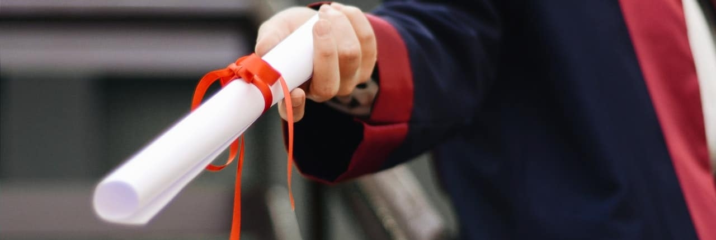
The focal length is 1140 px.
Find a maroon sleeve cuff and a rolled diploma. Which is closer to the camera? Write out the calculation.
Maroon sleeve cuff: at (385, 104), depth: about 114.5 cm
Rolled diploma: at (198, 138), depth: about 85.5 cm
Depths: 85.5 < 114.5
Closer to the camera: rolled diploma
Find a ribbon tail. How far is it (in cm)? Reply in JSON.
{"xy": [290, 138], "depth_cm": 90.3}
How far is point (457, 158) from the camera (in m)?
1.433
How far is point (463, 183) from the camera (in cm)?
142.1
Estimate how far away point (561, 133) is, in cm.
130.6
